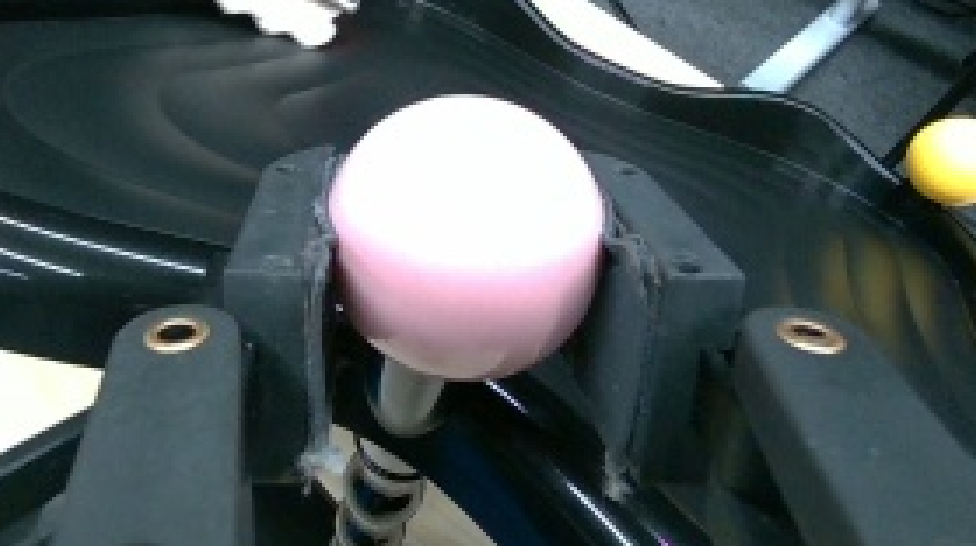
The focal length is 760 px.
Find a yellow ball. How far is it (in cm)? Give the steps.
Pixel: (960, 159)
Opposite edges: (960, 117), (960, 208)
Apparent span = 208 − 117 = 91 px
Physical span ≈ 3.3 cm
Distance from the camera = focal length × physical span / apparent span = 760 × 3.3 / 91 = 27.6 cm
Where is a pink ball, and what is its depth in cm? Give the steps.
Pixel: (467, 229)
Opposite edges: (337, 238), (599, 238)
Apparent span = 599 − 337 = 262 px
Physical span ≈ 2.9 cm
Distance from the camera = focal length × physical span / apparent span = 760 × 2.9 / 262 = 8.4 cm
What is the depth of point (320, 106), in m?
0.230
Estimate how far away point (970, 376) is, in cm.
22.8
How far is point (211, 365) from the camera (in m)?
0.064
